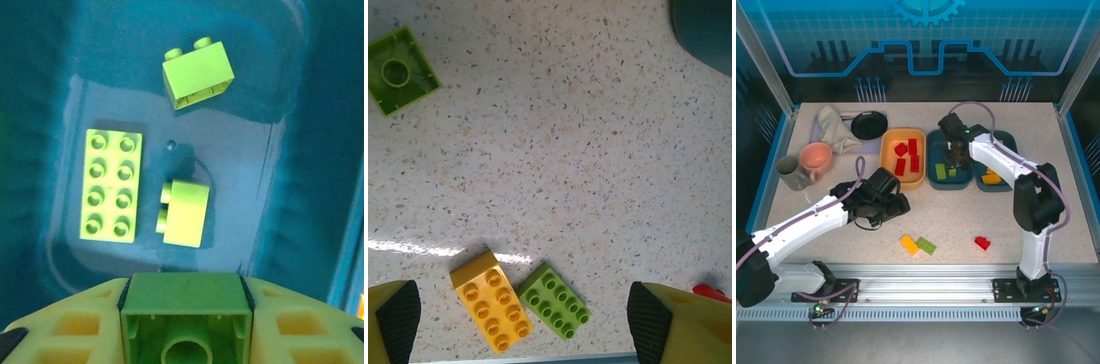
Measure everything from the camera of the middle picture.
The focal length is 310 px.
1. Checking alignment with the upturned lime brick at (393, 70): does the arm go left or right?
Left.
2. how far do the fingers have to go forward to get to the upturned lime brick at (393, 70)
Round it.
9 centimeters.
